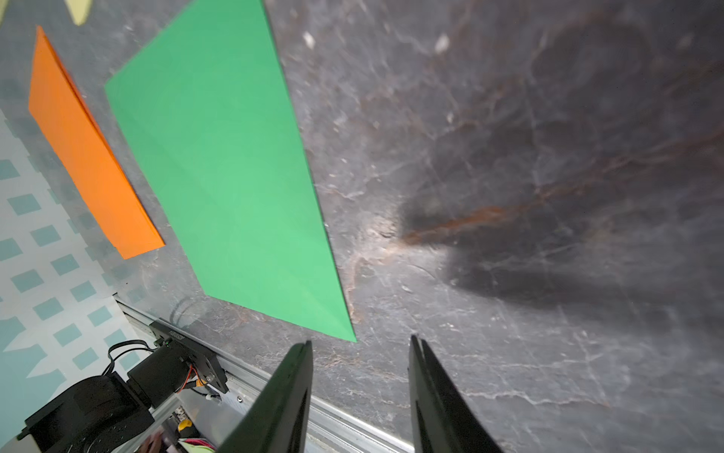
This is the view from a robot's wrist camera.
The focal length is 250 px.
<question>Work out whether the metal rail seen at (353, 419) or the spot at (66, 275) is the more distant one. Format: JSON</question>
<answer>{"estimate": "spot at (66, 275)"}</answer>
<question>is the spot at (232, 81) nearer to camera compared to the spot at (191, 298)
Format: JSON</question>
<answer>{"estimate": true}</answer>
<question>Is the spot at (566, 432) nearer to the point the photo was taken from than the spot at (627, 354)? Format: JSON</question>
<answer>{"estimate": false}</answer>
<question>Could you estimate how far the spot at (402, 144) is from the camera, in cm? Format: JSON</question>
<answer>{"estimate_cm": 9.9}</answer>
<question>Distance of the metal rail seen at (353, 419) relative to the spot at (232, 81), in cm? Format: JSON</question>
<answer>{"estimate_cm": 24.3}</answer>
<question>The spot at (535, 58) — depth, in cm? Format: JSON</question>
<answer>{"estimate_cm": 7.1}</answer>
